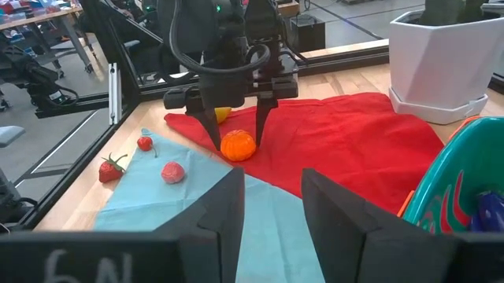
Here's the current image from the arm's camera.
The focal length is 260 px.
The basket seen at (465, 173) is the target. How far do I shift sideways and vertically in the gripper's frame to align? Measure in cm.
18.2 centimetres right / 5.3 centimetres down
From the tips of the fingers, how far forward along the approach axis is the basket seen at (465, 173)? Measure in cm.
About 10.7 centimetres
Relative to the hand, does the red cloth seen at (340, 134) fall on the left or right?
Right
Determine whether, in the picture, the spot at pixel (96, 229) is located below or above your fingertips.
Below
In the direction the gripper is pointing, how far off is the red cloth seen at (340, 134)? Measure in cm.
About 26.9 centimetres
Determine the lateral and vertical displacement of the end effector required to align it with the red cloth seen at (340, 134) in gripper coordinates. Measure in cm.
12.4 centimetres right / 7.3 centimetres down
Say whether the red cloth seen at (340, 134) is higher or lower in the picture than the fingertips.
Higher
